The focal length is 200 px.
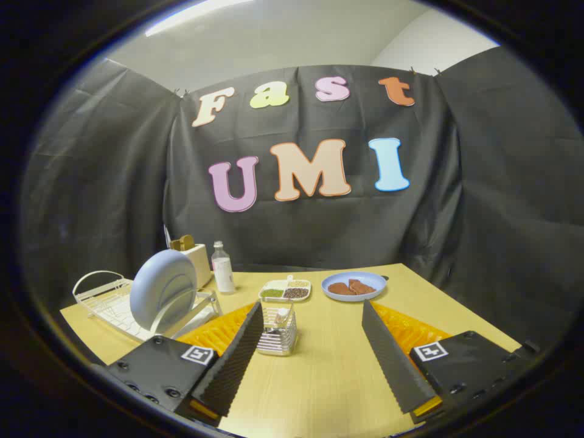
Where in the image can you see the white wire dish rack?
(98, 298)

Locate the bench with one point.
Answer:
(336,377)

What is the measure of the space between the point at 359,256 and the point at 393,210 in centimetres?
30.2

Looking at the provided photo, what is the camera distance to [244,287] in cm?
69.0

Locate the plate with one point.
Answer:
(163, 291)

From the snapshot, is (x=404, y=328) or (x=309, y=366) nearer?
(x=404, y=328)

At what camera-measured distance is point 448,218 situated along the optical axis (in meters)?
0.743

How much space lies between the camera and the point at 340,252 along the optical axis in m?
0.931

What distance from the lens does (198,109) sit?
1.036 m

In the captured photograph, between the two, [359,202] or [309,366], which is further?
[359,202]

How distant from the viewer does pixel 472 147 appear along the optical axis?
23.67 inches

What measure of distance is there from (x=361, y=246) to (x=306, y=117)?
81.0 centimetres

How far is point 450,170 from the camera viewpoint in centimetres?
72.8

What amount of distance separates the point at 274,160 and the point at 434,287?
93.1 cm

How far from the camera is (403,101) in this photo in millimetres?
795

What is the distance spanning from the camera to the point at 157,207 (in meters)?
0.977

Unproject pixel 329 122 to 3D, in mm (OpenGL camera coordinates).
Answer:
(176, 573, -903)

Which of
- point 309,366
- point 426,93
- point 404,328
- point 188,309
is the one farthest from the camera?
point 426,93

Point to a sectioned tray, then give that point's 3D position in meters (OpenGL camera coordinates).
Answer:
[286,291], at (-0.023, -0.265, -0.599)

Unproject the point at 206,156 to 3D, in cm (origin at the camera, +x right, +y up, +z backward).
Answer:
(-50.2, 41.6, -102.8)

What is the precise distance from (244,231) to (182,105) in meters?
1.123

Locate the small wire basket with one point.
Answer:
[278,331]

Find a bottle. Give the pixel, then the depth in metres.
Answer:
[222, 267], 0.607 metres
